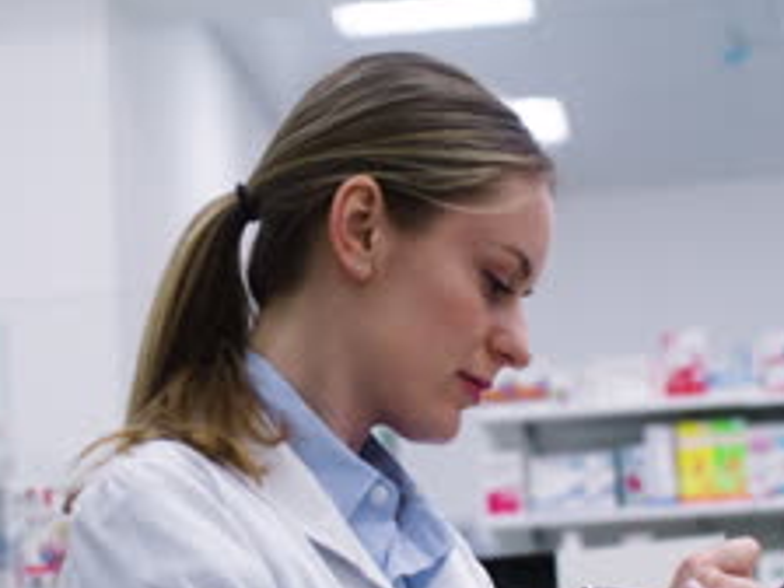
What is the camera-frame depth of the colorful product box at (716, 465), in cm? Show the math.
Opposite edges: (712, 420), (712, 501)
True span across the view ≈ 28.0 cm
Span in pixels = 501 - 420 = 81 px
Focal length ≈ 2090 px
Distance from the camera = focal length · true span / span in pixels = 2090 · 28.0 / 81 = 722.5 cm
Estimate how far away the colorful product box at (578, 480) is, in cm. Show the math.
Opposite edges: (528, 482), (618, 478)
True span across the view ≈ 31.1 cm
Span in pixels = √((618 - 528)² + (482 - 478)²) = 90 px
Distance from the camera = focal length · true span / span in pixels = 2090 · 31.1 / 90 = 722.2 cm
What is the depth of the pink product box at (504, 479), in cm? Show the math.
Opposite edges: (503, 451), (503, 516)
True span across the view ≈ 22.6 cm
Span in pixels = 516 - 451 = 65 px
Distance from the camera = focal length · true span / span in pixels = 2090 · 22.6 / 65 = 726.7 cm
